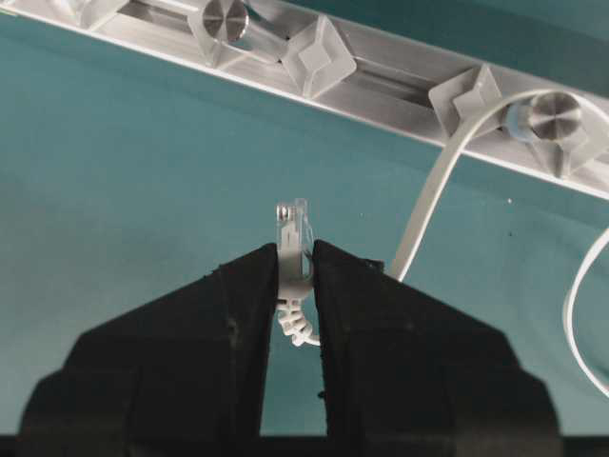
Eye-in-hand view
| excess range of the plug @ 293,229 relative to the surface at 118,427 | 3.7 inches |
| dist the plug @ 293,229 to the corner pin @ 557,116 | 2.7 inches |
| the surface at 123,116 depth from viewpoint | 9.8 inches |
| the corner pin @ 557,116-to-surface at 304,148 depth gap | 3.7 inches |
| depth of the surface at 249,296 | 4.2 inches |
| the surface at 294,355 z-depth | 9.9 inches |
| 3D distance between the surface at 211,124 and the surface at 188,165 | 0.7 inches |
